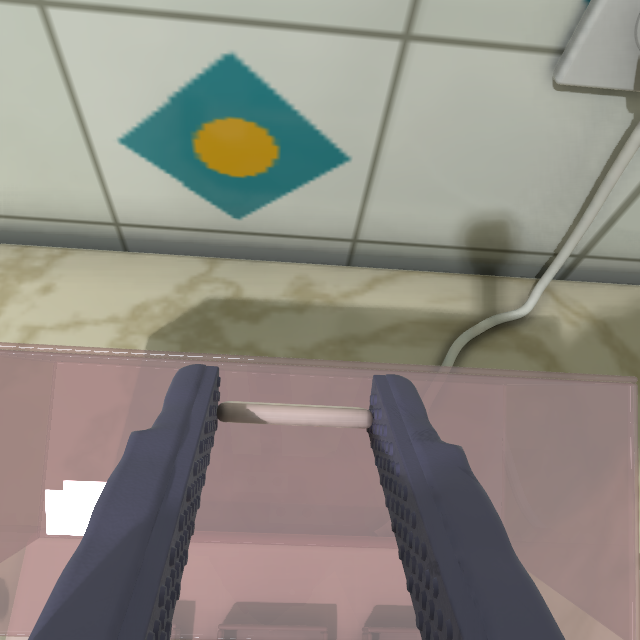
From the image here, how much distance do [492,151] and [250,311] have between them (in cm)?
16.4

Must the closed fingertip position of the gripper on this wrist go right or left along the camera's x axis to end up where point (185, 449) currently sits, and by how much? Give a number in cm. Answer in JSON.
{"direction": "left", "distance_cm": 2.0}

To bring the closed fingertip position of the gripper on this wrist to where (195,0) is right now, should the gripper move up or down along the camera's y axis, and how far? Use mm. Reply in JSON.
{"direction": "up", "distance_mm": 147}

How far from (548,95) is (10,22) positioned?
235 mm

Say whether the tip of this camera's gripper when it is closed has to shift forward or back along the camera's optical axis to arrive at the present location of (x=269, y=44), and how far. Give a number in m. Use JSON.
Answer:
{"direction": "forward", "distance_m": 0.091}

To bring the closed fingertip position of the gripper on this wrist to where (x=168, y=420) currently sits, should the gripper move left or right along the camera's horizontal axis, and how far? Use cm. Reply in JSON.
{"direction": "left", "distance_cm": 2.6}

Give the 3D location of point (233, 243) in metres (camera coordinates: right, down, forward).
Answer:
(-0.056, -0.049, 0.392)

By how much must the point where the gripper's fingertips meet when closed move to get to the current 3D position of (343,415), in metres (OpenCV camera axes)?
(0.013, 0.003, -0.012)

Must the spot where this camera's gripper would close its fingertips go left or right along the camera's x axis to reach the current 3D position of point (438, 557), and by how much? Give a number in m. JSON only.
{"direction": "right", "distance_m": 0.026}

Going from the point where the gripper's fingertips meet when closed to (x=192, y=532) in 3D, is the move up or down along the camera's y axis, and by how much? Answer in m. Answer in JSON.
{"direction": "down", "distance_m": 0.020}

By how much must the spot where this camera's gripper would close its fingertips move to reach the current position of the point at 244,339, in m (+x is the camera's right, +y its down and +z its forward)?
(-0.038, -0.010, 0.193)

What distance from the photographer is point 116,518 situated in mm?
98

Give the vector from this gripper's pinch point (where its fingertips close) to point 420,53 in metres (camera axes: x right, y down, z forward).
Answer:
(0.050, -0.135, 0.094)

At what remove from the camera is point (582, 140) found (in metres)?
0.305

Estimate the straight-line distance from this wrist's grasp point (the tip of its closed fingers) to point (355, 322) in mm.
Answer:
208

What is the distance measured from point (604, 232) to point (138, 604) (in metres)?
0.365

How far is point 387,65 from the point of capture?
26.7 centimetres

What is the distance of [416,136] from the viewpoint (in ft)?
0.999

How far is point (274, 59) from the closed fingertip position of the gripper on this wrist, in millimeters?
167

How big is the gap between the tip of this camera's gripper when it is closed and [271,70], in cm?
16.8
